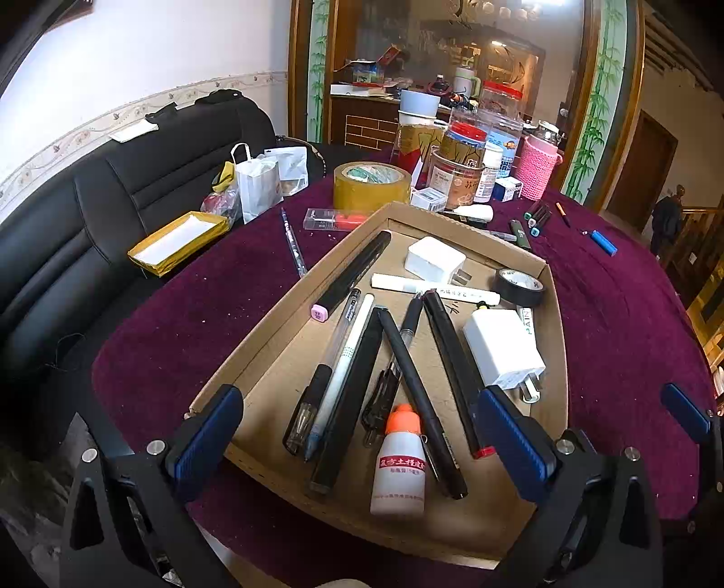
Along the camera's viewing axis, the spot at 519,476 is 0.07 m out.
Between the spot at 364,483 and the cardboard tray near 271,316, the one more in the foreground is the spot at 364,483.
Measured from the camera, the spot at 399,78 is 1.10 m away.
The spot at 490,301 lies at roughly 0.25 m from the camera.
